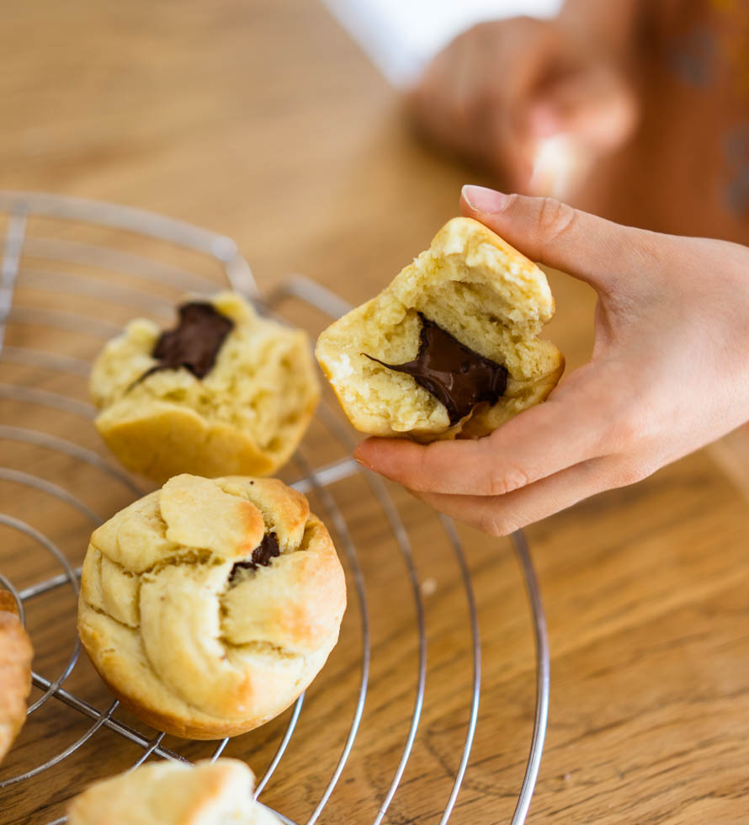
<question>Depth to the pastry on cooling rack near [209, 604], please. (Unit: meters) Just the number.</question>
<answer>0.239</answer>
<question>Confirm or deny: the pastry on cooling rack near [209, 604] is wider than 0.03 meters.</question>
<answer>Yes.</answer>
